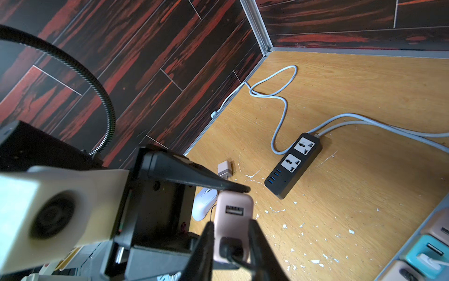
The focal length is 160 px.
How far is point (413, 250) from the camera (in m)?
0.19
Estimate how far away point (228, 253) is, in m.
0.08
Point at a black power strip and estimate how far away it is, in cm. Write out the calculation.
Position in the image: (300, 156)
Endpoints: (272, 192), (315, 137)
Apparent size = √((315 − 272)² + (192 − 137)²) = 70 px
Physical size ≈ 15.6 cm
Depth = focal length × physical size / apparent size = 160 × 15.6 / 70 = 35.7 cm
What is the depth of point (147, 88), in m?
0.58
